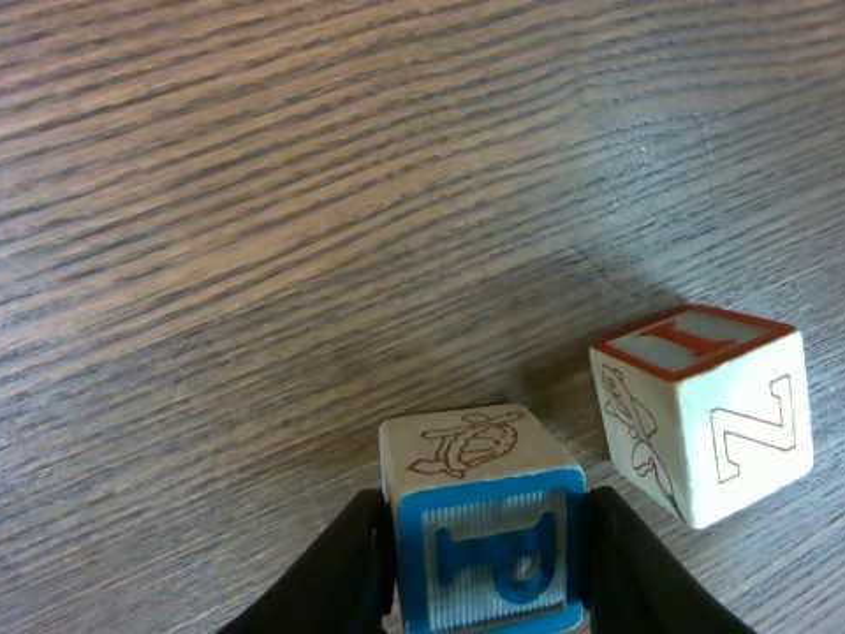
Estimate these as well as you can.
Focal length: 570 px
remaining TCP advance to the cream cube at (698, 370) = 1.5 cm.
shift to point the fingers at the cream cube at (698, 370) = 3.7 cm to the right; 2.0 cm up.
